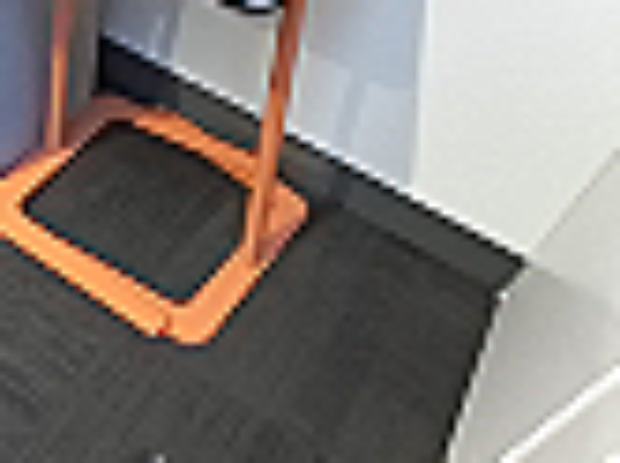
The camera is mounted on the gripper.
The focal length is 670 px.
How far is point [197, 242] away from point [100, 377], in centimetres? Best guess: 31.1cm.
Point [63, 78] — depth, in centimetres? It's about 108.0cm away.
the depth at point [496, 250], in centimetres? Roughly 130.8cm.
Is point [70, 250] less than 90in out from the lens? Yes
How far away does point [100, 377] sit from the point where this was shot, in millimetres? I'd say 992mm.
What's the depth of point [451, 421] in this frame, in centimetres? The camera is 113.7cm from point [451, 421].
